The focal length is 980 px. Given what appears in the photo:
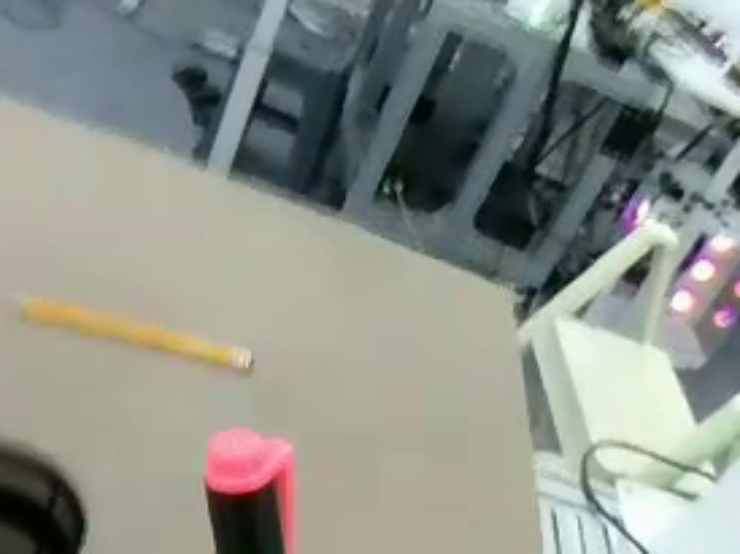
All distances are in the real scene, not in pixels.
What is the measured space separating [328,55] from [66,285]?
2021 mm

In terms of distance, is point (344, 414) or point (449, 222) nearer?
point (344, 414)

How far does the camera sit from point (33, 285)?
0.672m

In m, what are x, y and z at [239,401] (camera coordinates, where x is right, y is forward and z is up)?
(-0.089, 0.663, -0.085)

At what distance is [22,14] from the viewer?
3128 mm

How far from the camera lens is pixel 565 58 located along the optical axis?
90.13 inches

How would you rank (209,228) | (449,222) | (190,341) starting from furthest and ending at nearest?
(449,222), (209,228), (190,341)

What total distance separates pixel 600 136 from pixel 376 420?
1.942 meters

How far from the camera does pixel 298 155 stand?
2693 millimetres

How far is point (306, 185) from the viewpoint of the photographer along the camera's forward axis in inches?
107.34

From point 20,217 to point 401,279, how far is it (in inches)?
13.20

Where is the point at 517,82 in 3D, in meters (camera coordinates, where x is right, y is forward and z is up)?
(0.367, 2.379, 0.480)

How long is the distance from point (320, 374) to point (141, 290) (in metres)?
0.147

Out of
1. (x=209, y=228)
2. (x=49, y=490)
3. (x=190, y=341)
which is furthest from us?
(x=209, y=228)

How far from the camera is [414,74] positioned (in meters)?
2.373

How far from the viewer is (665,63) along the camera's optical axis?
239.7 cm

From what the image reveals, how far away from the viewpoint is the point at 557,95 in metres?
2.462

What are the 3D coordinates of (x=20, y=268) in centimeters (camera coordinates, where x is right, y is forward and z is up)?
(-25.2, 67.8, 0.8)

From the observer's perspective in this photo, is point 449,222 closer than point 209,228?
No

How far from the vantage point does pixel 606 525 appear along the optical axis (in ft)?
3.096

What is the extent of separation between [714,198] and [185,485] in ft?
7.656
